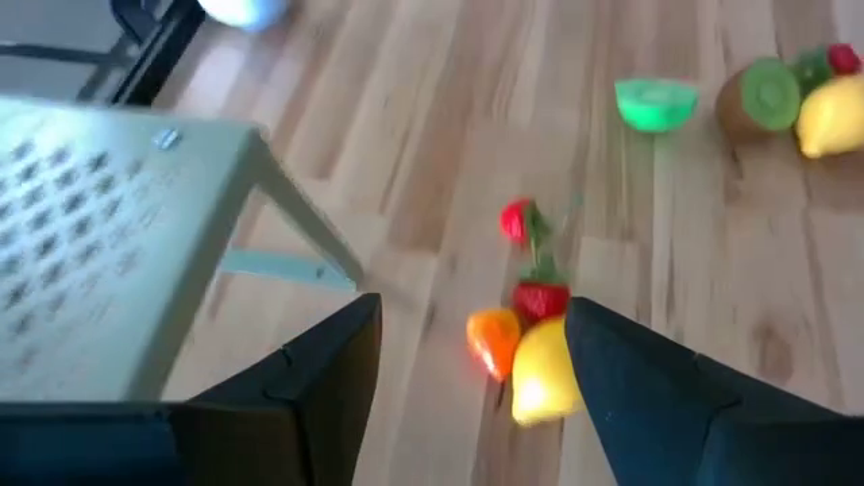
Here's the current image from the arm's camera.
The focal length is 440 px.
Give me the side offset to the red strawberry @ column 537, row 301, measured from the fingertips.
Right by 46 millimetres
How far does the TCP still need to travel forward to reach the level of the yellow lemon @ column 547, row 397?
80 millimetres
Sideways move to line up with the yellow lemon @ column 547, row 397, please.
Right by 45 millimetres
I'd like the distance from the camera to the red strawberry @ column 537, row 301.
241 millimetres
